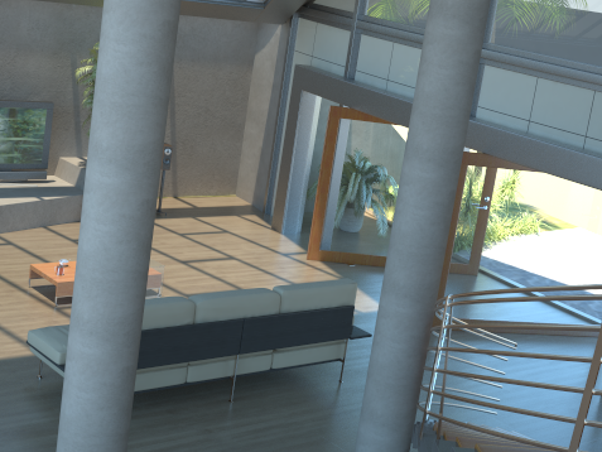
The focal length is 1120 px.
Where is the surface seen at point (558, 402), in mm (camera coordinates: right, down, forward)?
(2432, 1662, 10517)

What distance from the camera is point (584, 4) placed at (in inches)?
431

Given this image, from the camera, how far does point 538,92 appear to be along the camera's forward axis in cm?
1144

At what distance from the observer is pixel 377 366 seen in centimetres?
756

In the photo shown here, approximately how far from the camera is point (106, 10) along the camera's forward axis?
5571 millimetres

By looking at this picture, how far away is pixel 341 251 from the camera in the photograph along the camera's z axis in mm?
14198

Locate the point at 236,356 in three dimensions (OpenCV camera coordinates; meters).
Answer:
(-0.53, 1.09, 9.35)

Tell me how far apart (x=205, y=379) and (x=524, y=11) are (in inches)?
206

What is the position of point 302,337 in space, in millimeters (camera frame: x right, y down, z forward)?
(13, 970, 9741)

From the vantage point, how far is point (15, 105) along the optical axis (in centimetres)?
1401

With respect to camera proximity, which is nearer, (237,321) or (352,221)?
(237,321)

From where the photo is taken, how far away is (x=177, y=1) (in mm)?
5602

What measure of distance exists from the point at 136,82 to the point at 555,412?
615 centimetres

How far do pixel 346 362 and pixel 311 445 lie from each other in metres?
1.97

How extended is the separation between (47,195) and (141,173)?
858 centimetres

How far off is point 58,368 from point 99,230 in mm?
3086

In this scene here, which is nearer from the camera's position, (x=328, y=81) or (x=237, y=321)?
(x=237, y=321)

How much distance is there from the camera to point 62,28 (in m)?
14.6

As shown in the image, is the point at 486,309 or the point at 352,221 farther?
the point at 352,221

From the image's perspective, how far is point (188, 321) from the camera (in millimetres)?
8963

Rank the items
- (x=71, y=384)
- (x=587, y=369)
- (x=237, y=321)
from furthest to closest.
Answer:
(x=587, y=369)
(x=237, y=321)
(x=71, y=384)

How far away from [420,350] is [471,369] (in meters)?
3.71

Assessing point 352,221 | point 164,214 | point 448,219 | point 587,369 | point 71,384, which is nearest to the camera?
point 71,384
